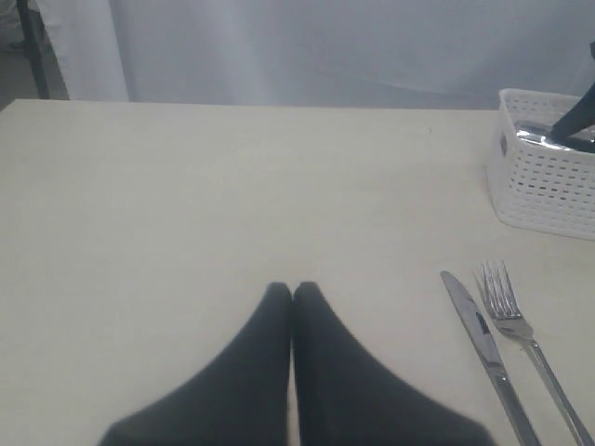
the spot at pixel (80, 38) depth beyond the spot at pixel (554, 330) ... 37.4 centimetres
the spot at pixel (118, 38) depth beyond the spot at pixel (331, 290) ... 38.8 centimetres
the spot at pixel (286, 112) depth beyond the spot at pixel (482, 251) ... 23.5 centimetres
the spot at pixel (466, 152) z-depth ... 57.6 centimetres
the spot at pixel (286, 112)–the spot at pixel (554, 330) distance ... 43.3 centimetres
the spot at pixel (118, 38) distance from the spot at pixel (482, 251) ... 65.4 centimetres
